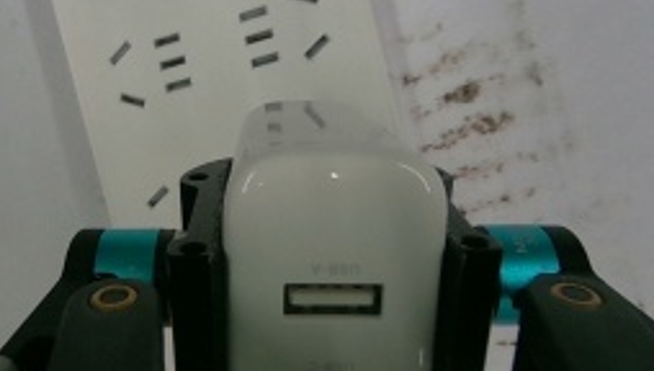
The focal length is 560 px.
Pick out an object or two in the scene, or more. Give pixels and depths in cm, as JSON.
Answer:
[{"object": "white USB charger", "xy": [338, 315], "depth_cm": 8.1}]

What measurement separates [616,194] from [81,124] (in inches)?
6.69

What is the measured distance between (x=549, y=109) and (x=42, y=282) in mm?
177

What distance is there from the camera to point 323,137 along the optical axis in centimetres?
8.3

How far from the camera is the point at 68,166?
18.5cm

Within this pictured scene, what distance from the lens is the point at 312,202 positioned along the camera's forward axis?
77mm

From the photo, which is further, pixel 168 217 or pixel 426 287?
pixel 168 217

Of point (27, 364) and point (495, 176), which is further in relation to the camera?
point (495, 176)

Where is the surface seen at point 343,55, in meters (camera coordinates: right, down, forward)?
(0.004, -0.034, 0.148)

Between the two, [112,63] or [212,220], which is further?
[112,63]

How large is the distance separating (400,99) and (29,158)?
12.8 centimetres

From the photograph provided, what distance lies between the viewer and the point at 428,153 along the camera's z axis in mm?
177

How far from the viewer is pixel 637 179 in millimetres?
175

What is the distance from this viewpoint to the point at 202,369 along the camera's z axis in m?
0.082

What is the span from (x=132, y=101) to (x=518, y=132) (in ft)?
0.374

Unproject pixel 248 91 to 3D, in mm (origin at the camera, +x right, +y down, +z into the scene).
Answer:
(-22, -26, 150)

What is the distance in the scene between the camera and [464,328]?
85 mm

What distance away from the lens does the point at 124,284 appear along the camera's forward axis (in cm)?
7.2
